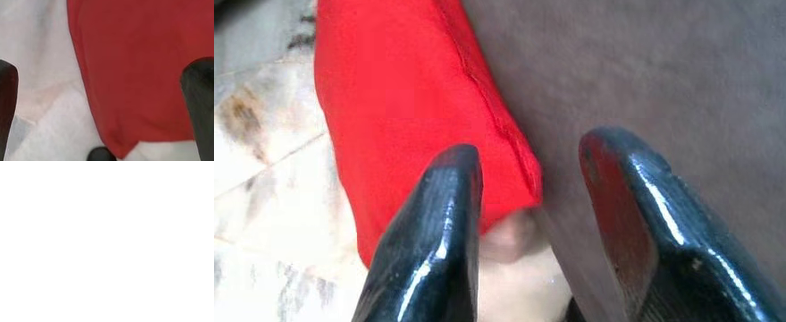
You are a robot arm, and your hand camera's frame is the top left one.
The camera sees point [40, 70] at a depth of 658 mm.
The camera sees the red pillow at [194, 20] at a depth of 375 mm.
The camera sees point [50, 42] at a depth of 669 mm.
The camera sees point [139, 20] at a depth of 441 mm.
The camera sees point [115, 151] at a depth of 605 mm.
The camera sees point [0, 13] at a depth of 677 mm.
